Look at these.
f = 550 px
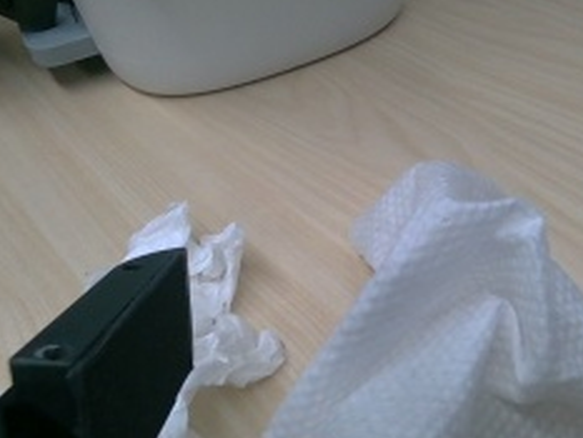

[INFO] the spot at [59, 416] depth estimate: 0.065 m.
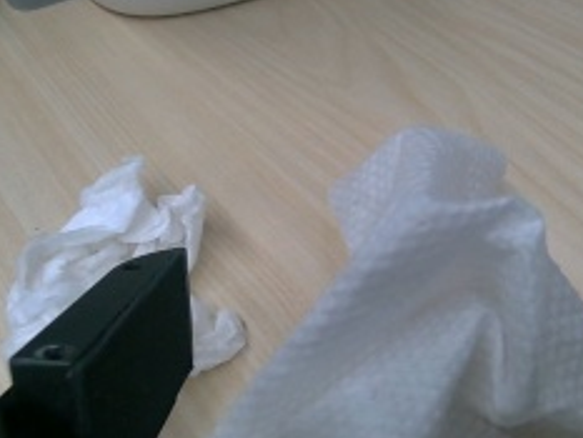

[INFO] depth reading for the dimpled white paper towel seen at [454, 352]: 0.117 m.
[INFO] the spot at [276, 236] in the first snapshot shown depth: 0.216 m.
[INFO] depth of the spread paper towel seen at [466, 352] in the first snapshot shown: 0.133 m.
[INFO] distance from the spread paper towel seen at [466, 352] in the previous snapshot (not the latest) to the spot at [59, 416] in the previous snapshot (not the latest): 0.099 m.
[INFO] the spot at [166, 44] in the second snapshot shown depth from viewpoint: 0.244 m.
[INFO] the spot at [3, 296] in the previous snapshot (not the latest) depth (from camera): 0.214 m.
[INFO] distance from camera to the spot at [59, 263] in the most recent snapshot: 0.162 m.
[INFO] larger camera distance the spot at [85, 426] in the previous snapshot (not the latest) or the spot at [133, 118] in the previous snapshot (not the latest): The spot at [133, 118] in the previous snapshot (not the latest).
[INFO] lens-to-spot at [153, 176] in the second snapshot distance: 0.204 m.
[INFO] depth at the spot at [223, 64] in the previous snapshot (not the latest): 0.273 m.
